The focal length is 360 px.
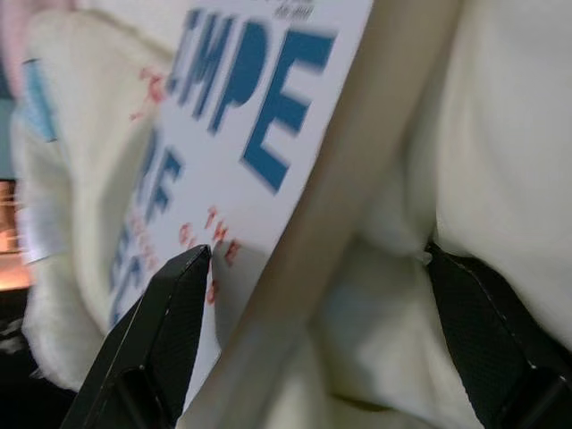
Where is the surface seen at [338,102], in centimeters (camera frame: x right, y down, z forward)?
(1.1, -2.2, 7.2)

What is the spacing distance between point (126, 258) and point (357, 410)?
11.8cm

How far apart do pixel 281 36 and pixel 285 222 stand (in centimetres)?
4.7

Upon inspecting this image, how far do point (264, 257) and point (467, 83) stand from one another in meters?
0.059

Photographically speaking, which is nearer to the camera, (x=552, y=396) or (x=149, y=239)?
(x=552, y=396)

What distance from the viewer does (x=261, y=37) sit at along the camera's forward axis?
0.331ft

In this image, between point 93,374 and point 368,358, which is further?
point 368,358

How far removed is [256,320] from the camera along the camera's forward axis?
9.2 centimetres

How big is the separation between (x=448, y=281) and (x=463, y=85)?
4.6 cm

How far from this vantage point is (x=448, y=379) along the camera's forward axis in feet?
0.305

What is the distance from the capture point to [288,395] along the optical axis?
0.106 meters

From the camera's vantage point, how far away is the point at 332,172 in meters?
0.079

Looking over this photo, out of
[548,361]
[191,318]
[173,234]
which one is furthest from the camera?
[173,234]

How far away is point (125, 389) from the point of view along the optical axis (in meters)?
0.064

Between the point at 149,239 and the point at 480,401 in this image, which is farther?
the point at 149,239

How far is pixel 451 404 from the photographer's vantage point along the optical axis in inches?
3.68

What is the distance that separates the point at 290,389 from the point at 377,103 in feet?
0.267

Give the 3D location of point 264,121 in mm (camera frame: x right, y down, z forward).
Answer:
(-5, -23, 92)

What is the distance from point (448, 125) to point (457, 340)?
0.051 m

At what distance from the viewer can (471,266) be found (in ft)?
0.268

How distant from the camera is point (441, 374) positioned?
95mm

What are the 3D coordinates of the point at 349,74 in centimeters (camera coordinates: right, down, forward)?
(1.3, -2.7, 7.2)

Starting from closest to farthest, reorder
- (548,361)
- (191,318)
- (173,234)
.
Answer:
(548,361)
(191,318)
(173,234)
